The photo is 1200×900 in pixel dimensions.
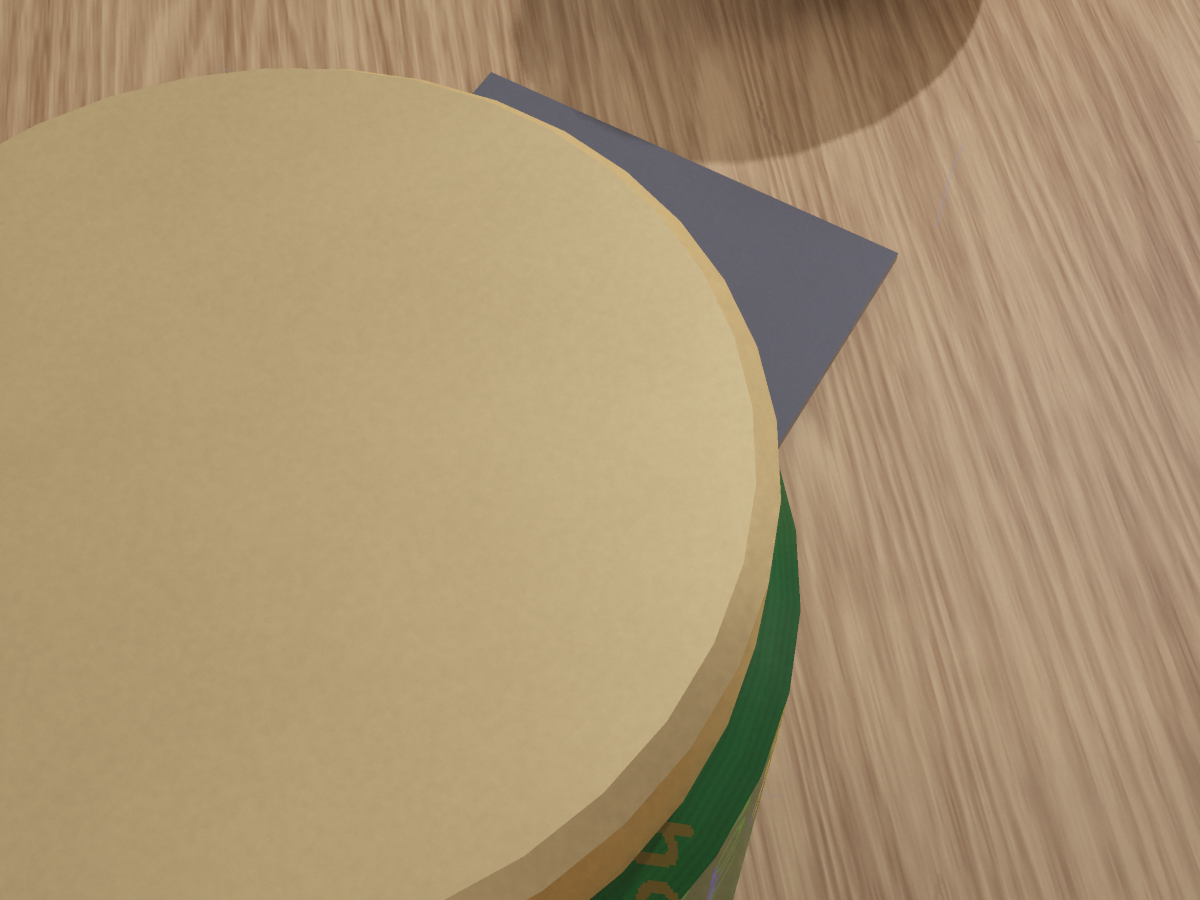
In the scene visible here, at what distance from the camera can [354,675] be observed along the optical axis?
4.20 inches

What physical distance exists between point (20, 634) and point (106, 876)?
1.9 cm

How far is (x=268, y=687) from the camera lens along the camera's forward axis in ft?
0.349

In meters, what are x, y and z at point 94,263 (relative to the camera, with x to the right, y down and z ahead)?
(-0.040, -0.015, 0.125)

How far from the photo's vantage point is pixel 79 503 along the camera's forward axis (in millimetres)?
114

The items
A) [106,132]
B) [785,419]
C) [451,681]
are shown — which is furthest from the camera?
[785,419]

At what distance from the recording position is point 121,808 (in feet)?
0.334

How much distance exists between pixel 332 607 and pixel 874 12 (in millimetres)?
233

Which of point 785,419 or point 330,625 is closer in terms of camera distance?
point 330,625

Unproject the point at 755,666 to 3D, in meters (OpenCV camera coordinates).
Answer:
(0.012, 0.017, 0.125)

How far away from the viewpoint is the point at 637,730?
10.5 centimetres

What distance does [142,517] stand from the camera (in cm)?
11.3

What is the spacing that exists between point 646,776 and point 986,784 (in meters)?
0.137

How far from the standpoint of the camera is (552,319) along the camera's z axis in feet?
0.400

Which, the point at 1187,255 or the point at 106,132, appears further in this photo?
the point at 1187,255

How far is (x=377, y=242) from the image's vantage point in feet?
0.413

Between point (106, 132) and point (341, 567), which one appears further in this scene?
point (106, 132)

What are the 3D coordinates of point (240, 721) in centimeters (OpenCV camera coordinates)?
(-2.4, 1.8, 10.5)

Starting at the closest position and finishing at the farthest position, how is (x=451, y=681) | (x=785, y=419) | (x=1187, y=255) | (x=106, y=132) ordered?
1. (x=451, y=681)
2. (x=106, y=132)
3. (x=785, y=419)
4. (x=1187, y=255)

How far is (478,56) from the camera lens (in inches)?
11.90

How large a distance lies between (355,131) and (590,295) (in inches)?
1.02

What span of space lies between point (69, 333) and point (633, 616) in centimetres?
4.9
